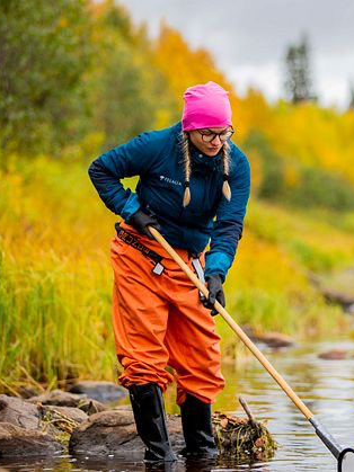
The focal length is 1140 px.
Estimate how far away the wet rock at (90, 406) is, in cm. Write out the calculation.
Endpoints: (82, 399), (102, 411)
Real size: about 17.6 cm
Size in pixels = sqrt((102 - 82)^2 + (411 - 399)^2) = 23 px
Distance from the camera = focal length * real size / size in pixels = 1140 * 17.6 / 23 = 872.3 cm
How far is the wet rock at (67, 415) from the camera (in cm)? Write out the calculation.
Endpoints: (41, 413), (88, 416)
Real size: about 32.9 cm
Size in pixels = sqrt((88 - 41)^2 + (416 - 413)^2) = 47 px
Distance from the camera = focal length * real size / size in pixels = 1140 * 32.9 / 47 = 798.0 cm
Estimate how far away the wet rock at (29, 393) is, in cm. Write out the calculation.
Endpoints: (17, 391), (42, 391)
Real size: about 19.1 cm
Size in pixels = 42 - 17 = 25 px
Distance from the camera = focal length * real size / size in pixels = 1140 * 19.1 / 25 = 871.0 cm
